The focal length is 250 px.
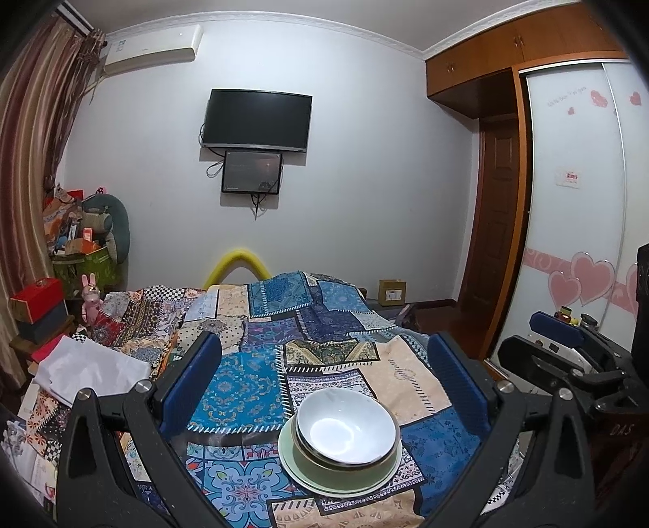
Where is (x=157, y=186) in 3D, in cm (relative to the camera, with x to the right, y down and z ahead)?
(-119.1, -53.9, 141.6)

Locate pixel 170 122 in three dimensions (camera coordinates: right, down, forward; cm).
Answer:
(-110.7, -100.0, 132.2)

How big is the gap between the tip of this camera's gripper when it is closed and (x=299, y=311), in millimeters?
824

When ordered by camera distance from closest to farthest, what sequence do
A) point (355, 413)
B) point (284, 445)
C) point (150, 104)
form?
point (284, 445), point (355, 413), point (150, 104)

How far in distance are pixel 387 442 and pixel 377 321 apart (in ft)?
2.077

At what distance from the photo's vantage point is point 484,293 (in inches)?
79.30

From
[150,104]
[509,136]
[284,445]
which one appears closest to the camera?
[284,445]

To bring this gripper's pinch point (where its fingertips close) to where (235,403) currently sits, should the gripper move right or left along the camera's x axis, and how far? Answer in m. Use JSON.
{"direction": "left", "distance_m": 0.175}

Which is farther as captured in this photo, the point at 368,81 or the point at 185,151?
the point at 368,81

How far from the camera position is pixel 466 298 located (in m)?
2.241

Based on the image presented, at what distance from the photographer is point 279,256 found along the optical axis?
180.9 centimetres

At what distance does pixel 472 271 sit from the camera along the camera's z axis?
2.180 meters

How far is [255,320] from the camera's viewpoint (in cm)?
89.3

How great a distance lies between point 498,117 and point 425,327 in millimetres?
2148

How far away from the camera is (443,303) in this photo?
244.1 centimetres

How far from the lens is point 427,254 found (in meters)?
2.208

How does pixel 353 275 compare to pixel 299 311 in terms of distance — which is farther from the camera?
pixel 353 275

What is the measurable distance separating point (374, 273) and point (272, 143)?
1.302m

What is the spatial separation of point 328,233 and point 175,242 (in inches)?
45.25

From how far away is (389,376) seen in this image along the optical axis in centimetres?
52.5

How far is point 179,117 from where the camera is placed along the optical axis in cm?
132.9

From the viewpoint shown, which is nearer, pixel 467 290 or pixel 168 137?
pixel 168 137

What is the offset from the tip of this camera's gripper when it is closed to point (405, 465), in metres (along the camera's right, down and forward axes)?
(0.126, 0.283, 0.149)

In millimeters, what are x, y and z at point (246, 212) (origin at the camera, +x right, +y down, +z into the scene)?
(-554, -351, 1662)

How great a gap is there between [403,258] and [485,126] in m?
1.661

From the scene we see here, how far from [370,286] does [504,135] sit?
1954mm

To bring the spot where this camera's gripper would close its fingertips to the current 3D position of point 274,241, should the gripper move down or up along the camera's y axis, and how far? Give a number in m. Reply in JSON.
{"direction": "up", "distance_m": 0.192}
